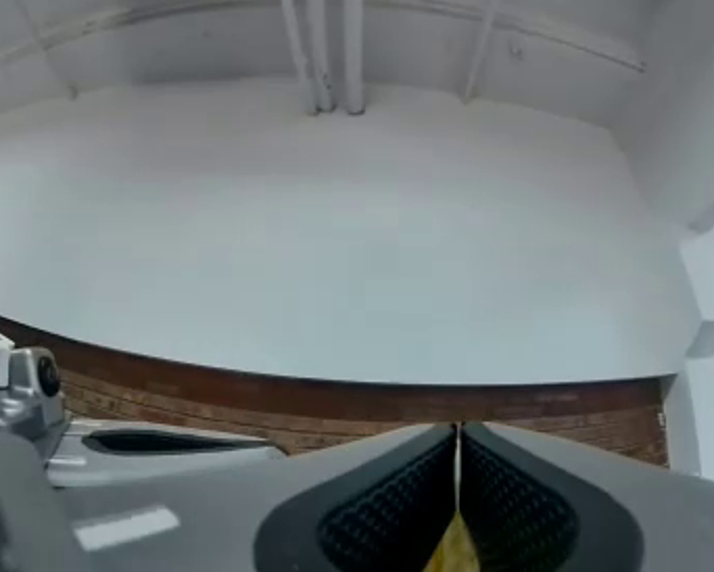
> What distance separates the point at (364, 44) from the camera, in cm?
Approx. 152.3 centimeters
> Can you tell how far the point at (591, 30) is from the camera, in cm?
Approx. 116.9 centimeters
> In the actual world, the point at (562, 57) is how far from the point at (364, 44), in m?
Approx. 1.130 meters
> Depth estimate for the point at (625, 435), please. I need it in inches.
Approx. 39.7 inches
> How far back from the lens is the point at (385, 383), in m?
Approx. 1.127 meters
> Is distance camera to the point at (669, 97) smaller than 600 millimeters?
No
